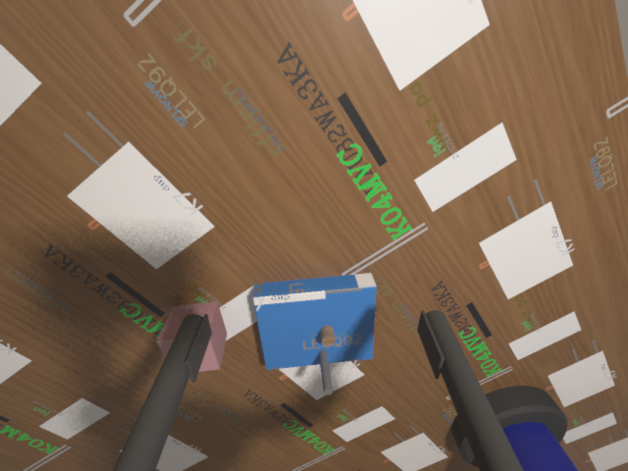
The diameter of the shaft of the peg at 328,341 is 0.3in.
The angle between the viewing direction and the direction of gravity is 29°.
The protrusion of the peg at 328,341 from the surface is 0.3in.
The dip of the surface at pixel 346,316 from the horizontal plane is 0°.
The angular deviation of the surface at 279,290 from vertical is 2°.
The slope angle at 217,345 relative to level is 89°.
